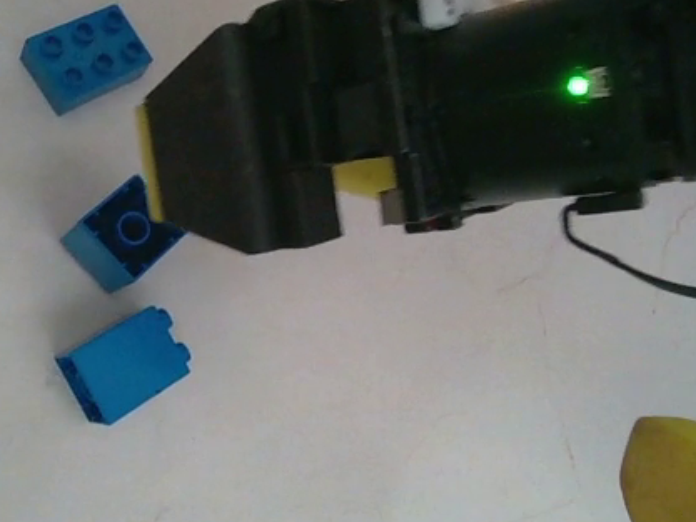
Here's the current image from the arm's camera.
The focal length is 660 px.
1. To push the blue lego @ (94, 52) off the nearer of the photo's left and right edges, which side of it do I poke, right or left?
right
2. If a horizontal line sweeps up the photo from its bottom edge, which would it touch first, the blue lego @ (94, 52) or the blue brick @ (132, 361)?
the blue brick
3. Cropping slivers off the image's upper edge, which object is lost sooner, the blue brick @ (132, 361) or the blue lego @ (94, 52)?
the blue lego
